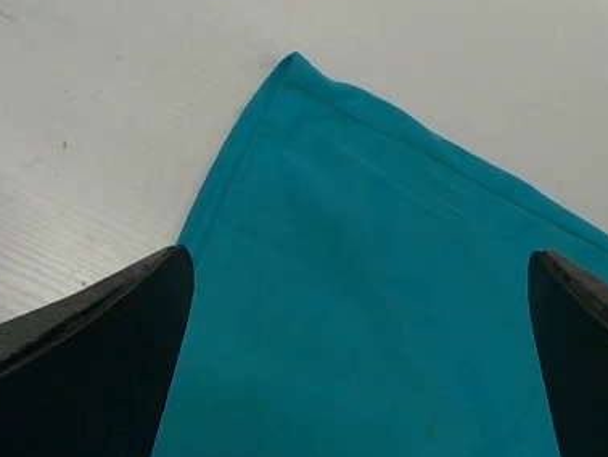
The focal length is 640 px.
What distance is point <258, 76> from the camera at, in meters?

0.354 metres

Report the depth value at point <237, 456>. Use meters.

0.312 metres

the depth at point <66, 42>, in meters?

0.333 metres

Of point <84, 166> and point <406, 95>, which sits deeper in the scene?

point <406, 95>

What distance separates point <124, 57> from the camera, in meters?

0.339 metres

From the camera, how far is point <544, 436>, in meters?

0.351 metres

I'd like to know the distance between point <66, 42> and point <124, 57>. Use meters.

0.028 metres

